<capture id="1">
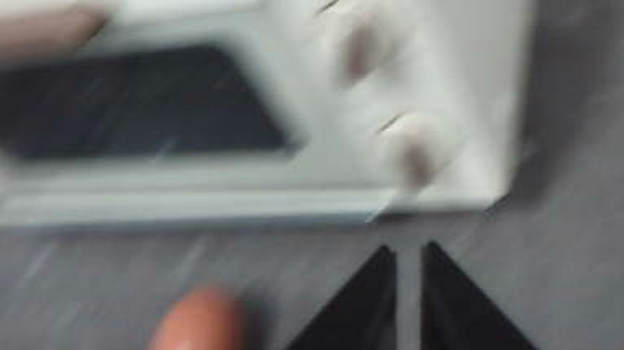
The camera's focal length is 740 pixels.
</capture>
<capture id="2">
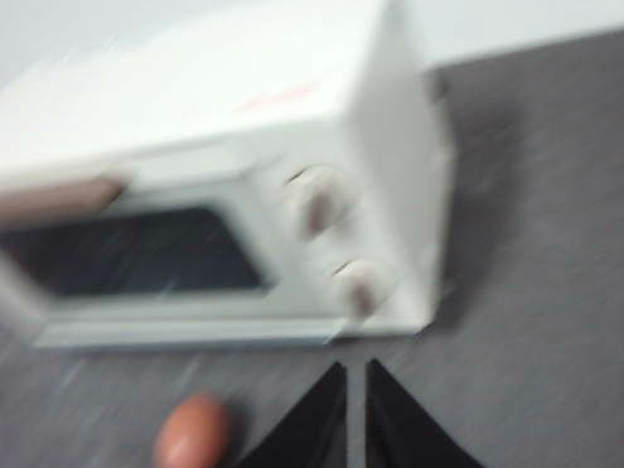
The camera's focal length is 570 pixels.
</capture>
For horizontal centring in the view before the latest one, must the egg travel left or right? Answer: right
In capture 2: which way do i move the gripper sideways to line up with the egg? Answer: left
